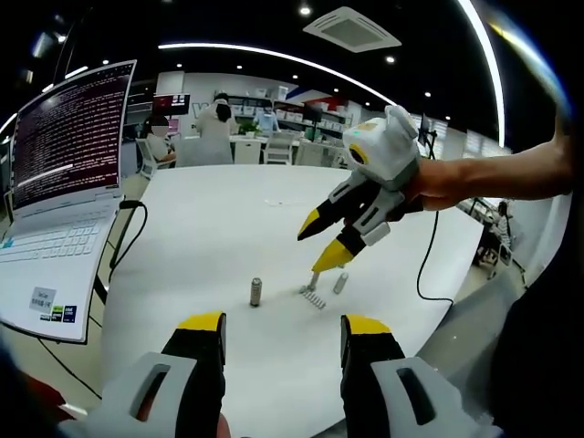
(1) I want the one farther from the camera, point (198, 307) or the bare pin located at (339, 284).
Solution: the bare pin located at (339, 284)
(2) Give me the depth of point (293, 99).
Solution: 5281 millimetres
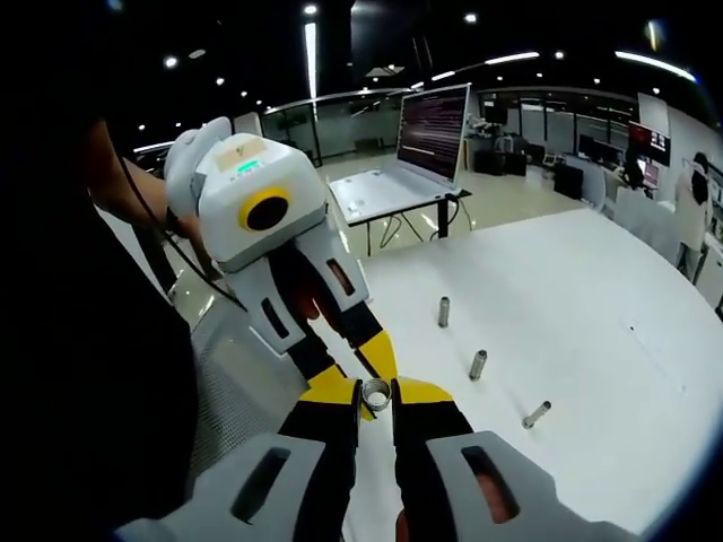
(3) I want the one farther from the camera, point (507, 163) or point (528, 447).
Solution: point (507, 163)
(4) Give me the depth of point (482, 296).
Solution: 416 millimetres
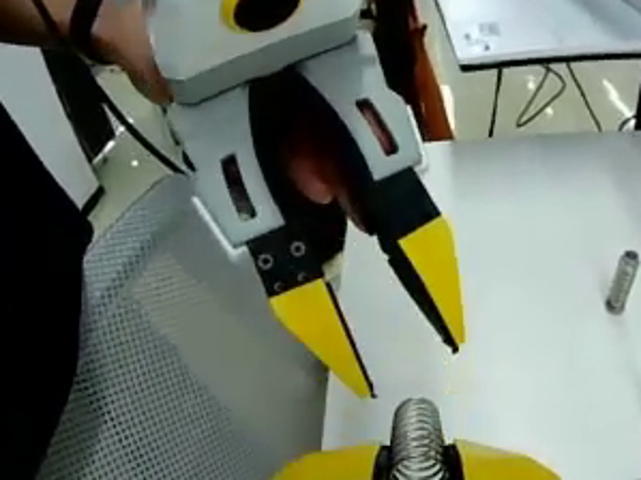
(5) I want the one farther from the camera, the held spring located at (414, 444) or point (537, 403).
Solution: point (537, 403)
(6) Give me the depth of point (97, 183).
Solution: 2311 millimetres
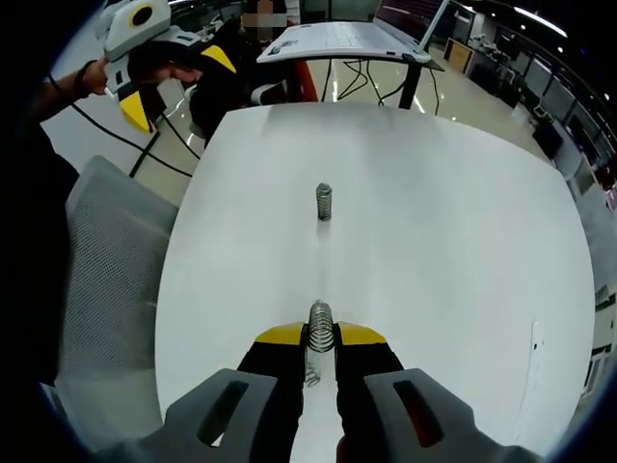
(7) I want the one farther from the camera, the spring located at (321, 328) or point (345, 116).
Solution: point (345, 116)
(8) Give me the depth of point (330, 104).
Solution: 350 millimetres
